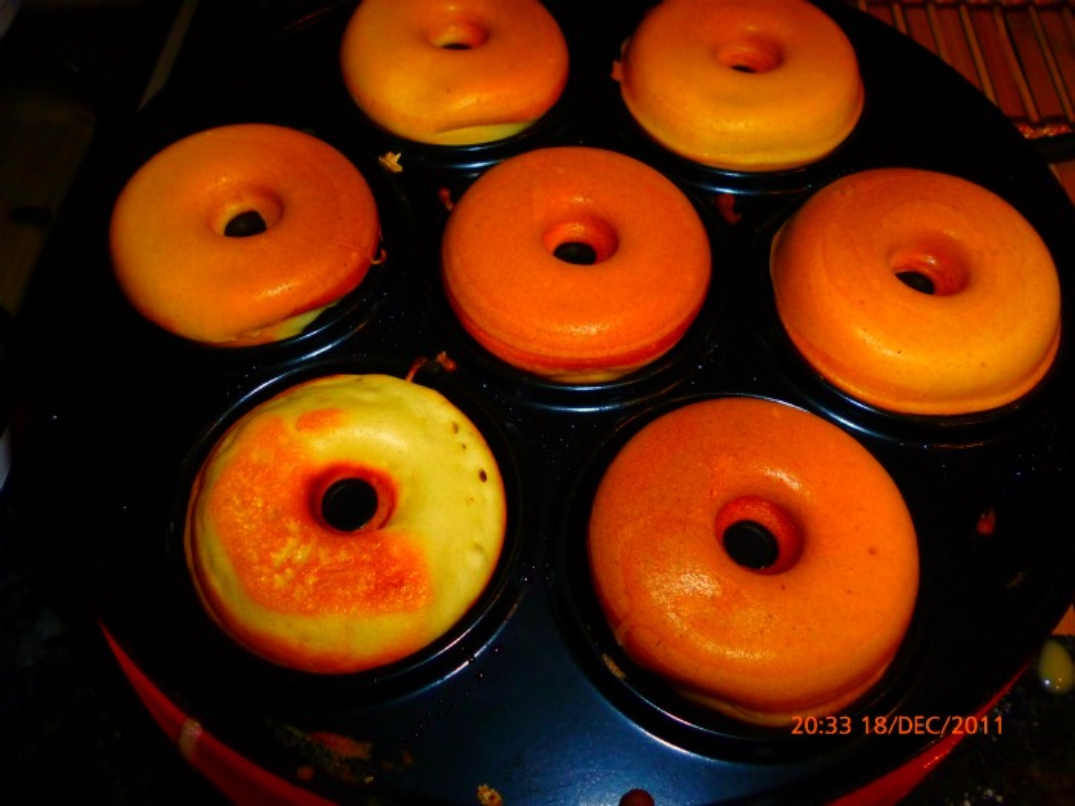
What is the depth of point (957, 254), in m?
0.216
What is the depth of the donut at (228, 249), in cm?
24.3
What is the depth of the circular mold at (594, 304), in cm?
24.6
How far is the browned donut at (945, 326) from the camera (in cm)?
23.0
